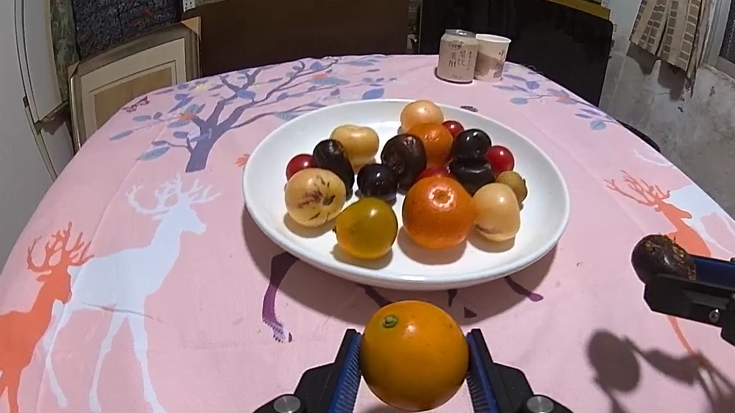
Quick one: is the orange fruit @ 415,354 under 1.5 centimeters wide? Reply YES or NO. NO
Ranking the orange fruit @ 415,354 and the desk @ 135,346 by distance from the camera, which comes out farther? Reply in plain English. Comparing the orange fruit @ 415,354 with the desk @ 135,346, the object at greater depth is the desk.
